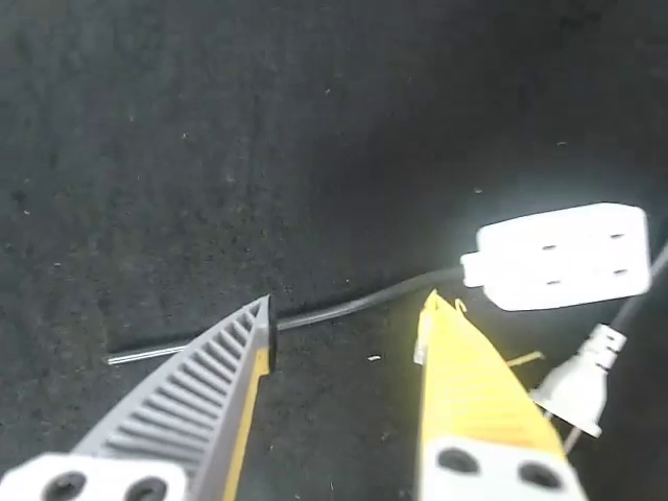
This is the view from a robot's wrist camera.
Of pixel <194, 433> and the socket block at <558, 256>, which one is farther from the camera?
The socket block at <558, 256> is further away.
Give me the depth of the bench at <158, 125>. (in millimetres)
Approximately 164 millimetres.
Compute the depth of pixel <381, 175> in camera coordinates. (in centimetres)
It's about 16.8 centimetres away.
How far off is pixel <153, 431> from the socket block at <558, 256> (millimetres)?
My estimate is 124 millimetres.
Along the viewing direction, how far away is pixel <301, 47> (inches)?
It's 6.4 inches away.
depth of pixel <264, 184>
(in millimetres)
About 167 millimetres from the camera.
